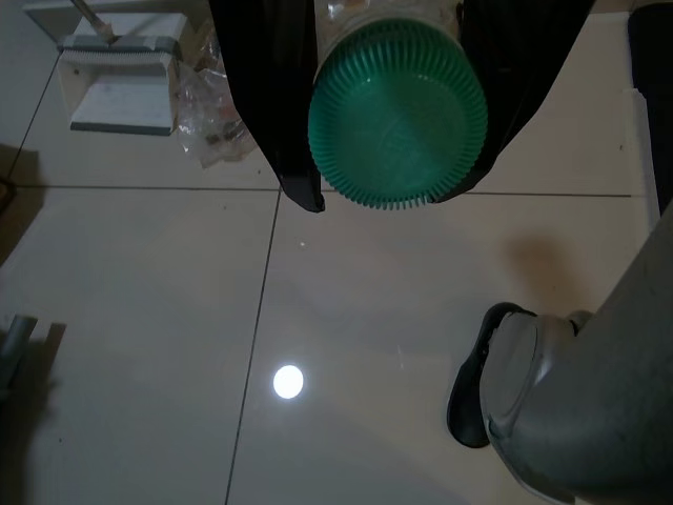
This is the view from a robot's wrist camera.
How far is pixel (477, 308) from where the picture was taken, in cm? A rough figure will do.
roughly 58 centimetres
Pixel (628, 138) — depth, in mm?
roughly 601 millimetres
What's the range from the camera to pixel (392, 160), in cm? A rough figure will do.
roughly 7 centimetres
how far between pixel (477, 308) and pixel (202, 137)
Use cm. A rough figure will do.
roughly 48 centimetres
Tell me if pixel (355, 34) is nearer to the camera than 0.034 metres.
no
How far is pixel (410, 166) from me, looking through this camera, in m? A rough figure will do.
roughly 0.07 metres
